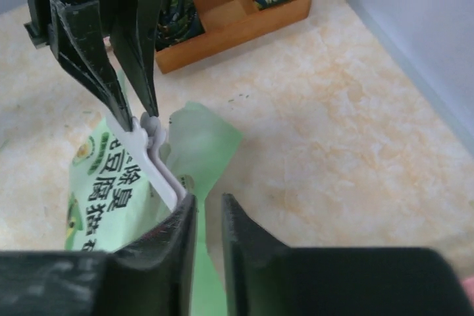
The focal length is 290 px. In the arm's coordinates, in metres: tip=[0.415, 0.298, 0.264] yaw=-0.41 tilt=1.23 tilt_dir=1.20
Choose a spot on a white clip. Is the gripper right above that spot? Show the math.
White clip: at (143, 141)
Where the gripper would land: (230, 239)
Offset right in the image ≈ -0.063 m
Offset up in the image ≈ 0.063 m
Image right, in the arm's axes = (cos(yaw), sin(yaw)) = (cos(-0.41), sin(-0.41)) = (0.917, -0.399)
Image up, in the arm's axes = (-sin(yaw), cos(yaw)) = (0.399, 0.917)
Move = offset right * image right + offset up * image up = -0.063 * (0.917, -0.399) + 0.063 * (0.399, 0.917) = (-0.033, 0.083) m
New position = tip + move = (0.415, 0.298) + (-0.033, 0.083) = (0.382, 0.381) m
Distance to move = sqrt((-0.033)^2 + 0.083^2) = 0.089 m
Lined up (within 0.02 m)? 0.089 >= 0.02, so no
